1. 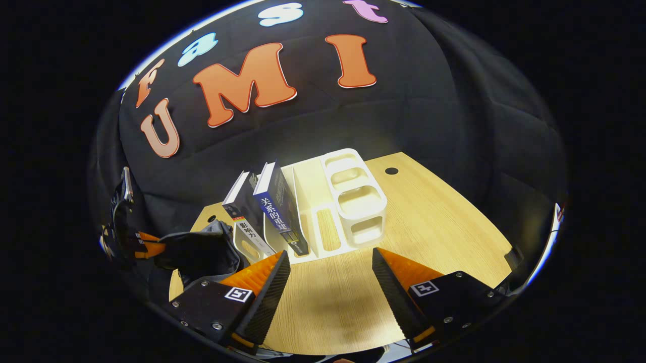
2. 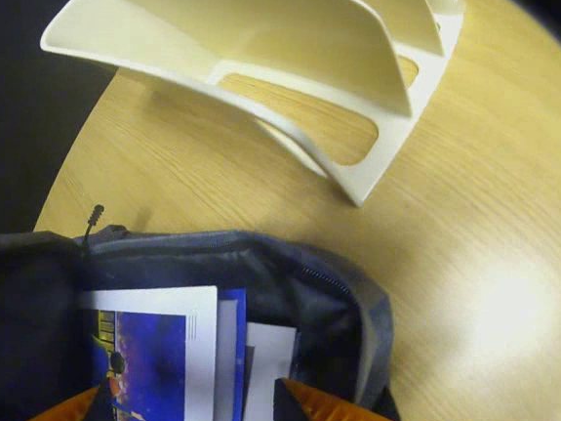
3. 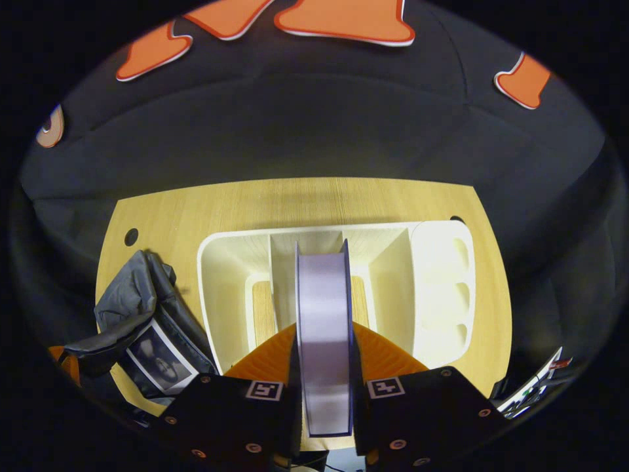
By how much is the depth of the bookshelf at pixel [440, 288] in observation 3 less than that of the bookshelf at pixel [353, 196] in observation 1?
122 millimetres
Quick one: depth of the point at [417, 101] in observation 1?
551 millimetres
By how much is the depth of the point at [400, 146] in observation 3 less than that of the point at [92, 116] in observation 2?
81 millimetres
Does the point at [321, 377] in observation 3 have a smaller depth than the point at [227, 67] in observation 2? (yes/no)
Yes
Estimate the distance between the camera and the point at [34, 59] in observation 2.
311 millimetres
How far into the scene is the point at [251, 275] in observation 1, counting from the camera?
95 millimetres
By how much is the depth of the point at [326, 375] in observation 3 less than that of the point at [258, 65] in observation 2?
191 millimetres
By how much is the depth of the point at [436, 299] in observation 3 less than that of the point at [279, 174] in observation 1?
161 millimetres
